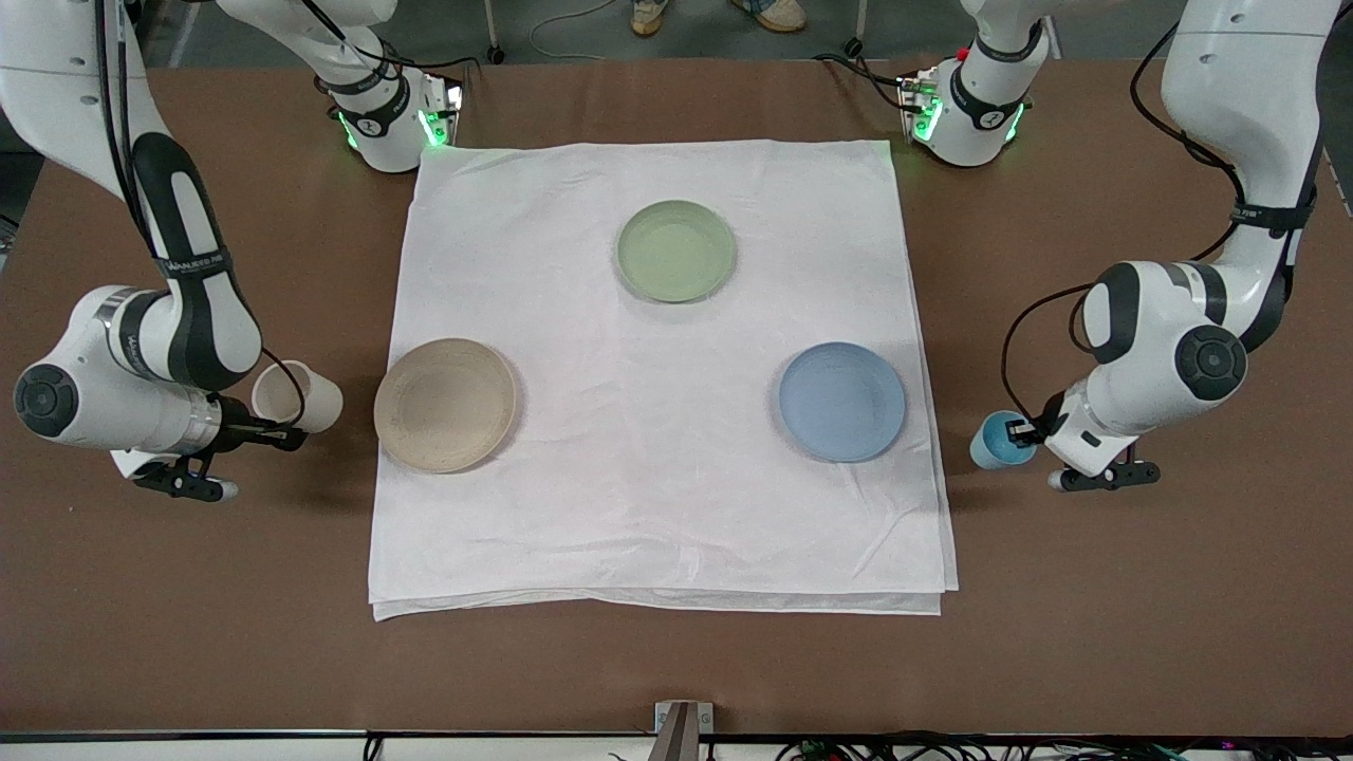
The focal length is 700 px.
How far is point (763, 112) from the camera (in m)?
1.31
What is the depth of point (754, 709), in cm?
95.9
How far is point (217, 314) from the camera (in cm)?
70.8
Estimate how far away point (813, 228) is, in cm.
123.0
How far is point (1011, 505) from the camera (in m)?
1.06
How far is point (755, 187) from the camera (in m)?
1.26
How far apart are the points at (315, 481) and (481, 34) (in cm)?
191.5
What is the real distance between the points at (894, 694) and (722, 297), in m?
0.66
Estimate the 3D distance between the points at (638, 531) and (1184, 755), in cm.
80.1
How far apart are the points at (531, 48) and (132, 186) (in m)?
2.04
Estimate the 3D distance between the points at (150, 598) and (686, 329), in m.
0.91
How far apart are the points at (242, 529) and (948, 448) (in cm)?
109.5
